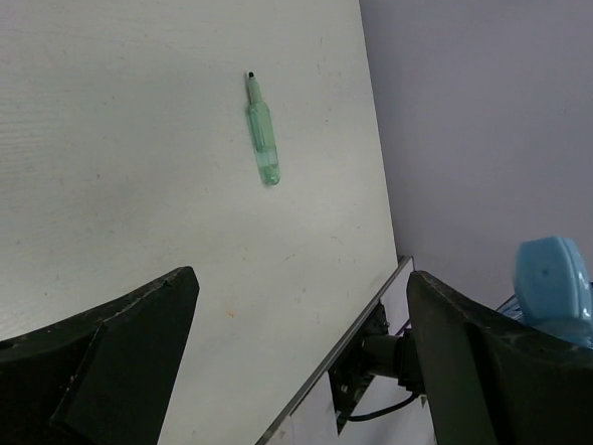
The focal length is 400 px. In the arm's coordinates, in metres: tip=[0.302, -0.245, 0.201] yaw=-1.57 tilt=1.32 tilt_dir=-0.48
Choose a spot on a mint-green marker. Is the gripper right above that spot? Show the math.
Mint-green marker: at (259, 119)
Spot straight below the gripper: (47, 282)
Error right in the image ≈ 0.175 m
Error up in the image ≈ 0.170 m
Image right, in the arm's axes = (cos(yaw), sin(yaw)) = (cos(-1.57), sin(-1.57)) = (0.001, -1.000)
Image up, in the arm's axes = (-sin(yaw), cos(yaw)) = (1.000, 0.001)
Move = error right * image right + error up * image up = 0.175 * (0.001, -1.000) + 0.170 * (1.000, 0.001) = (0.170, -0.175) m
Goal = tip + move = (0.302, -0.245) + (0.170, -0.175) = (0.472, -0.420) m
Distance to move = sqrt(0.170^2 + (-0.175)^2) = 0.244 m
Lined up (within 0.02 m)? 0.244 >= 0.02, so no
